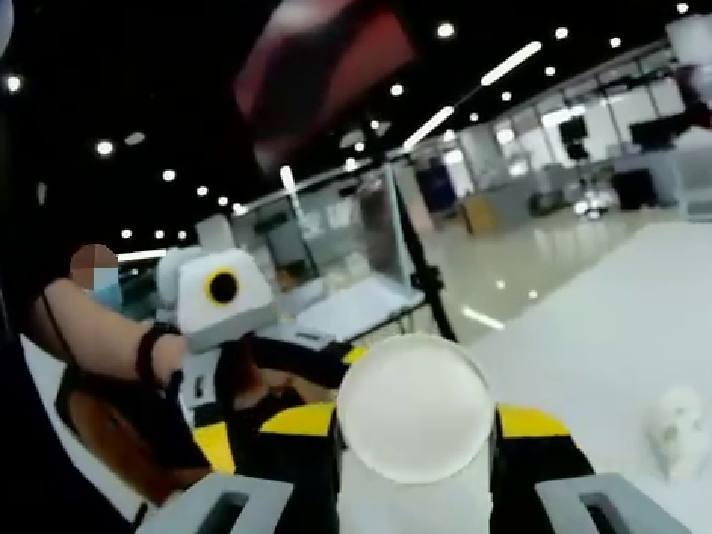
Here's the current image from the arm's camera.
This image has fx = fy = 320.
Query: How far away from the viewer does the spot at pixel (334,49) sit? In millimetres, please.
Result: 497 mm.
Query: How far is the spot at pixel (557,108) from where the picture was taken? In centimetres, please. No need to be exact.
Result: 430 cm.
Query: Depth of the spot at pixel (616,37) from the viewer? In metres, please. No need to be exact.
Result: 2.61 m.
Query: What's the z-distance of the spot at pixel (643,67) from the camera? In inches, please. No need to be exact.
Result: 106 in.
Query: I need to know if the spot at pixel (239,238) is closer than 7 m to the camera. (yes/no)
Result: Yes.
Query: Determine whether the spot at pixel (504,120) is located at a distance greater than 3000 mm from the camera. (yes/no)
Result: Yes.
